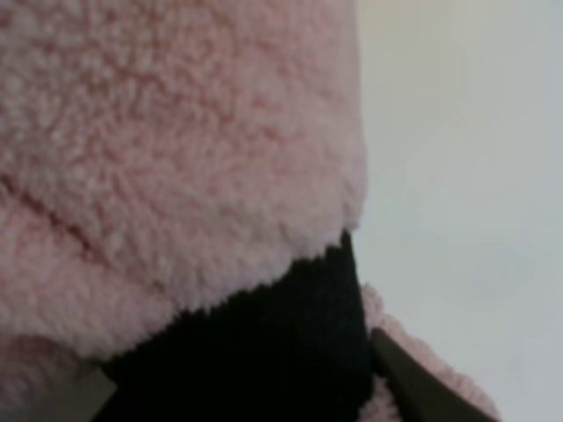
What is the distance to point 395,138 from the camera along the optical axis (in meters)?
0.190

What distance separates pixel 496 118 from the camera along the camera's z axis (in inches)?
8.71

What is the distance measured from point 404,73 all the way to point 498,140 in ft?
0.186

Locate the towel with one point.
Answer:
(176, 133)

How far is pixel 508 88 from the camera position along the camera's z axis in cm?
22.6

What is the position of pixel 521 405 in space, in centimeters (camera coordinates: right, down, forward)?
(9.8, 8.1, 22.1)

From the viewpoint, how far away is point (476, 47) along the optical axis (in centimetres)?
21.6

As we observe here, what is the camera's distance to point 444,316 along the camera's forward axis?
20.0 cm

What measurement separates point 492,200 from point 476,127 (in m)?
0.030

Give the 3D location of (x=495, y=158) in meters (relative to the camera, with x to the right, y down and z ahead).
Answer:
(0.088, -0.020, 0.220)

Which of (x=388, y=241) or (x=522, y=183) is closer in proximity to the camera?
(x=388, y=241)

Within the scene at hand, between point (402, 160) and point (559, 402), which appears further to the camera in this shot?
point (559, 402)

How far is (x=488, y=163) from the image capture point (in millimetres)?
218

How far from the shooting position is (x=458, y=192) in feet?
0.680

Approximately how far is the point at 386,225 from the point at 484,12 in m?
0.102

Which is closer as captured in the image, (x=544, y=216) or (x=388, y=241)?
(x=388, y=241)

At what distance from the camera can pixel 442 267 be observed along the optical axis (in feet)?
0.660

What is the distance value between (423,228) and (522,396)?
8.8 cm
